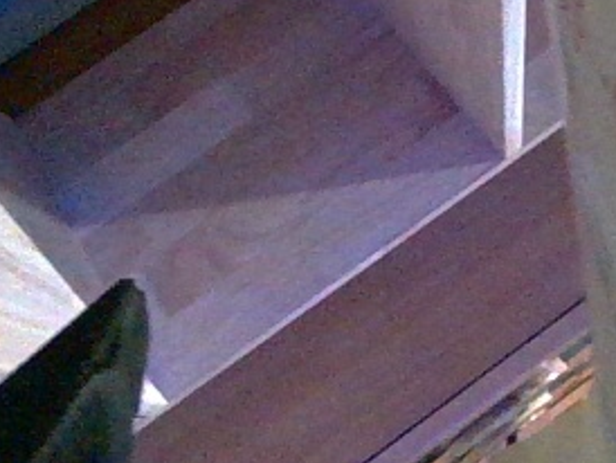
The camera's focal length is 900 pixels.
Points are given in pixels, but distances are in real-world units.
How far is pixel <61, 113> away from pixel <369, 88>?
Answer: Measured point to point, pixel <61, 113> and pixel <369, 88> are 27.2 centimetres apart.
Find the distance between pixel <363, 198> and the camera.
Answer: The camera sees pixel <363, 198> at a depth of 72.5 centimetres.
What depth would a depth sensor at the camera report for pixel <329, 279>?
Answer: Pixel <329, 279> has a depth from the camera of 72.3 centimetres.
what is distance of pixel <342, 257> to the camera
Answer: From where the picture was taken, pixel <342, 257> is about 72.3 centimetres away.
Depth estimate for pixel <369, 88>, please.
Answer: The depth at pixel <369, 88> is 73.6 centimetres.
